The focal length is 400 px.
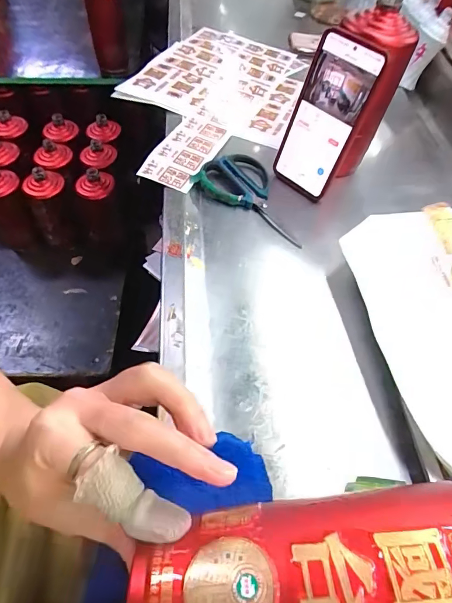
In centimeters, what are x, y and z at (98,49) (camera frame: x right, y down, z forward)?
(-30.2, -60.0, 94.4)

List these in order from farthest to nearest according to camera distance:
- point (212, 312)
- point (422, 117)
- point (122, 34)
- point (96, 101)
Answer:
1. point (96, 101)
2. point (122, 34)
3. point (422, 117)
4. point (212, 312)

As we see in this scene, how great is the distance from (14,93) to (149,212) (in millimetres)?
483

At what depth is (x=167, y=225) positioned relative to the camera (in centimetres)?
45.6

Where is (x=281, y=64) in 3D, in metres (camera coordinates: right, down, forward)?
(0.102, -0.431, 0.722)

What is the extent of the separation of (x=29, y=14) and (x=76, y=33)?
0.605ft

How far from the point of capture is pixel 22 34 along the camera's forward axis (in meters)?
1.148

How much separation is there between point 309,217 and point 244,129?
19.2cm

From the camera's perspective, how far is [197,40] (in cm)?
72.3

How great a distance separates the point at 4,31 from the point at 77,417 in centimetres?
143.0

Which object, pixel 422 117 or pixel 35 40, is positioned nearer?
pixel 422 117

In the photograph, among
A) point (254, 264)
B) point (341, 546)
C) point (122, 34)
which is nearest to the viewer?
point (341, 546)

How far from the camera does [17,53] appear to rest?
1.155m

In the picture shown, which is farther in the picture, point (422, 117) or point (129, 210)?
point (129, 210)

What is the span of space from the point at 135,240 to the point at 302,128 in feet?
2.237

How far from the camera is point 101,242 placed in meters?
1.044

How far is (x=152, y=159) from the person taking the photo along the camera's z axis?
1.639 feet

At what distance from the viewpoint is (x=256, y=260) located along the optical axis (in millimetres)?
431

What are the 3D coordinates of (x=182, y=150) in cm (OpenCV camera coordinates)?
(-5.8, -20.0, 52.5)

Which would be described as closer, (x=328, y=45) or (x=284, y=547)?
(x=284, y=547)

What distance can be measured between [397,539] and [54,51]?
4.554 feet

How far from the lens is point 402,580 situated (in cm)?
15.9

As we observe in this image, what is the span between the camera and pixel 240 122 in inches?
22.92
